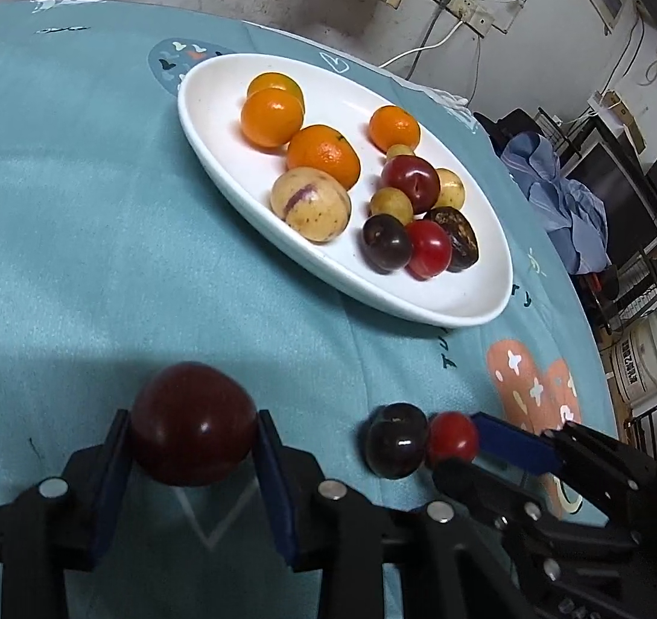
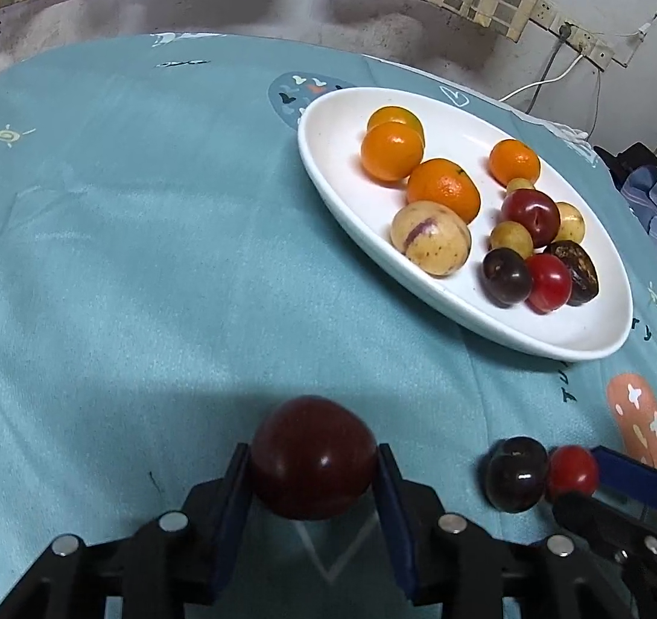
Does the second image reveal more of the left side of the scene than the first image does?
yes

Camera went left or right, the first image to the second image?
left

